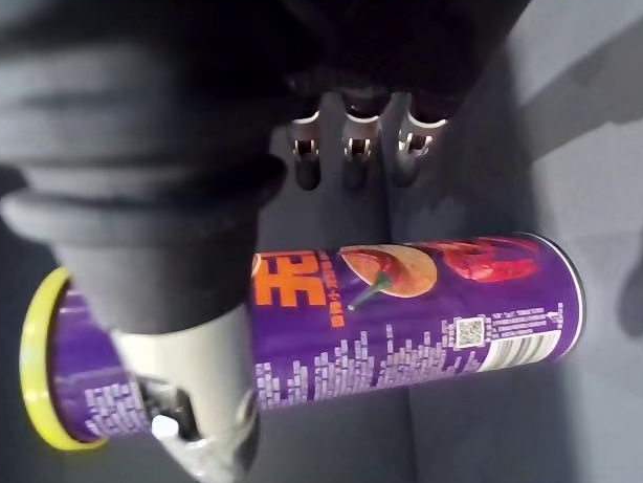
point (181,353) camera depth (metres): 0.063
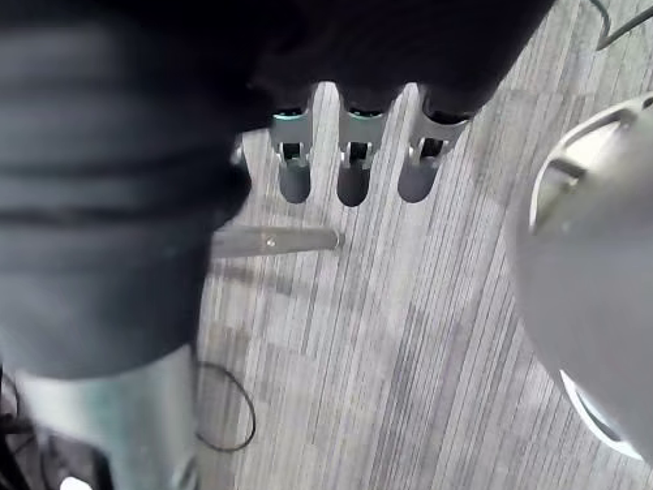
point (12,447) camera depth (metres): 0.968
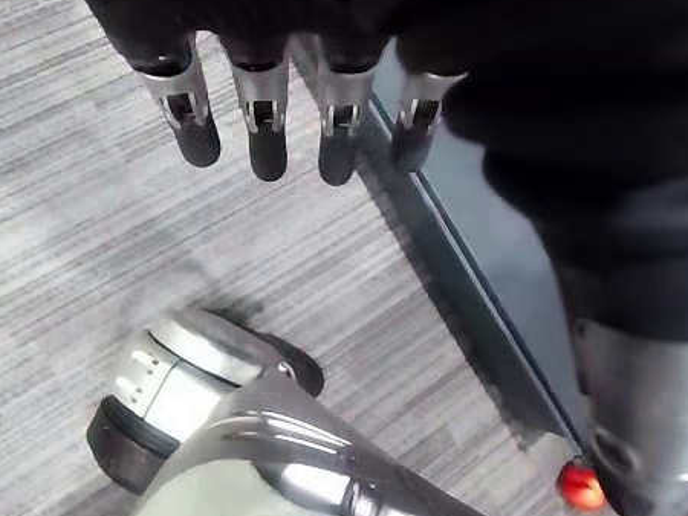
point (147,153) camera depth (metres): 0.573
